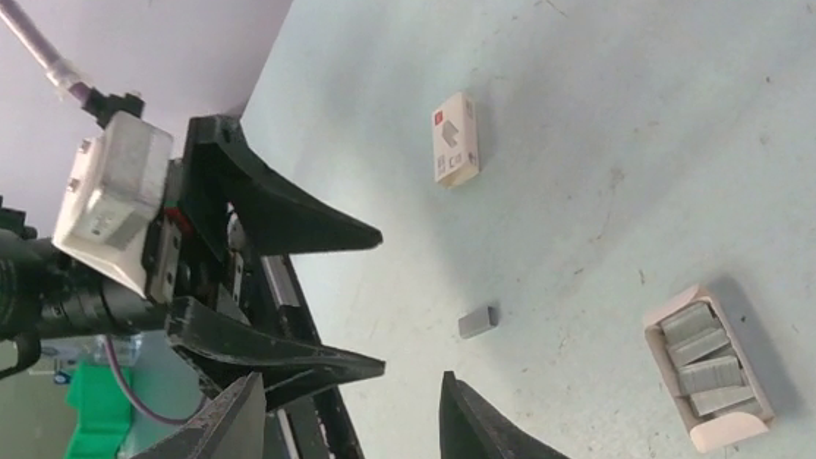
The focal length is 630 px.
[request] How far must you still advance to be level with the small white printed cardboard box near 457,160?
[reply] 253 mm
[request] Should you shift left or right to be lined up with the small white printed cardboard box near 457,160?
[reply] right
